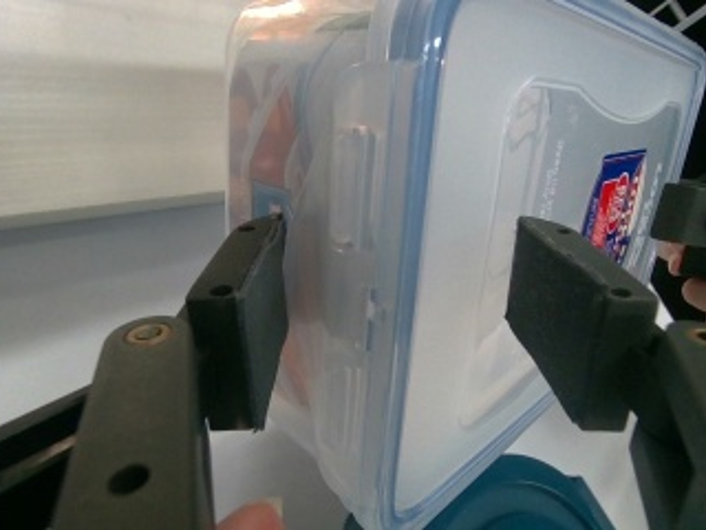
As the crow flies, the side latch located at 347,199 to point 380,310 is 2 cm.
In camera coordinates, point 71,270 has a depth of 18 cm.
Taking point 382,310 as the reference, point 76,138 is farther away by 9 cm.
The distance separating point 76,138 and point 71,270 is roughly 5 cm.
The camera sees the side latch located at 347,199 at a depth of 10 cm.
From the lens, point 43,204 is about 17 cm away.
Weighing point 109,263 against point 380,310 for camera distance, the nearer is point 380,310.
